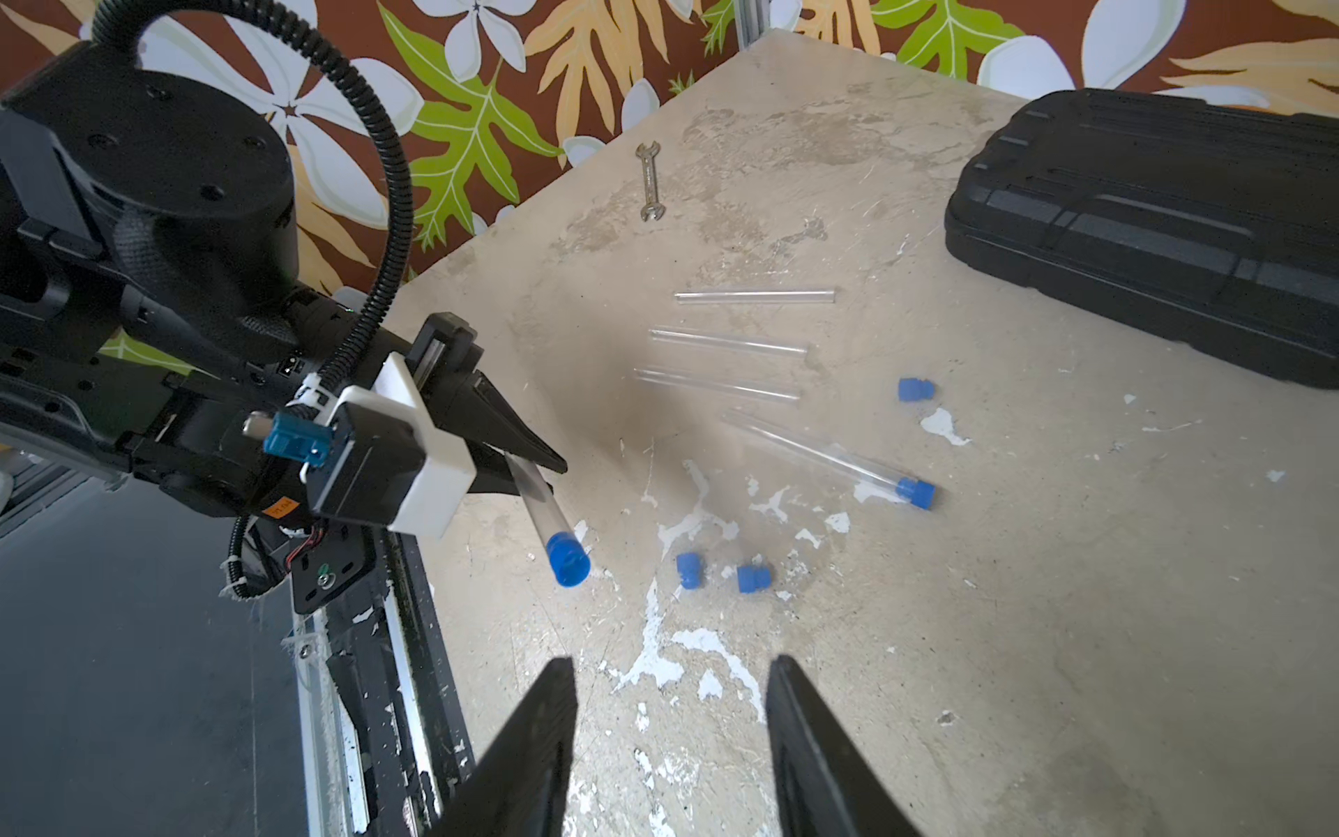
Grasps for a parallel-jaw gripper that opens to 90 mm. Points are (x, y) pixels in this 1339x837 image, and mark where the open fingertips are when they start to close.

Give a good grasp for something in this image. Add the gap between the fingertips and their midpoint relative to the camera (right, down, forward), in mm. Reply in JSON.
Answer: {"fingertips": [[909, 432], [917, 359]], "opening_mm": 61, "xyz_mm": [180, -16, 342]}

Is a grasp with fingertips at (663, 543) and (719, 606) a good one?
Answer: Yes

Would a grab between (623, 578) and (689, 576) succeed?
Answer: No

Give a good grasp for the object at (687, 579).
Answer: [[665, 575], [716, 573]]

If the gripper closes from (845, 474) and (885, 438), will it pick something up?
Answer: No

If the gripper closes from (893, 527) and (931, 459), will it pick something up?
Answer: Yes

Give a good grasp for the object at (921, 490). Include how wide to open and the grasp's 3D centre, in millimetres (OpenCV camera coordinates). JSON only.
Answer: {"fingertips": [[891, 513], [930, 472]], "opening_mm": 38, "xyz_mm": [161, 46, 308]}

